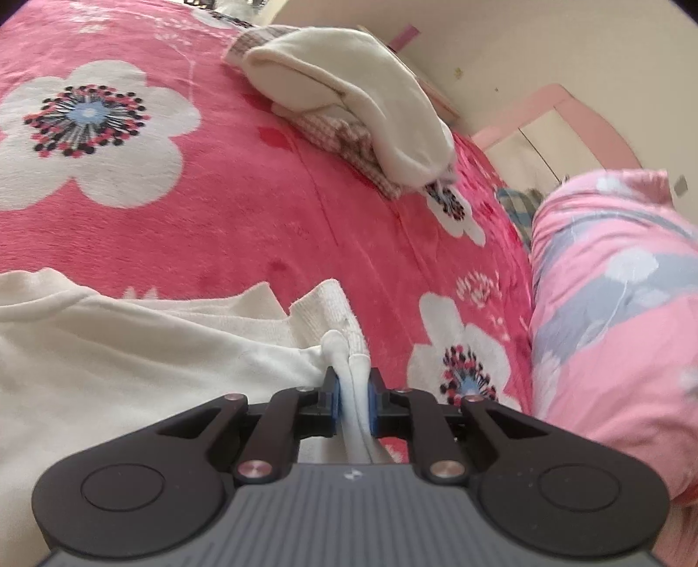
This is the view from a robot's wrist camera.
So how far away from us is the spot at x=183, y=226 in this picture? 21.8 cm
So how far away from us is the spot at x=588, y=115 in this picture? 84.6 cm
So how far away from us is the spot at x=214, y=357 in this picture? 13.8 cm
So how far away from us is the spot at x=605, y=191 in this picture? 59.9 cm
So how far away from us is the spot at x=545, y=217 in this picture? 73.6 cm
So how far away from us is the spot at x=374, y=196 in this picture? 42.9 cm
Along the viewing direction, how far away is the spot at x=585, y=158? 87.6 cm
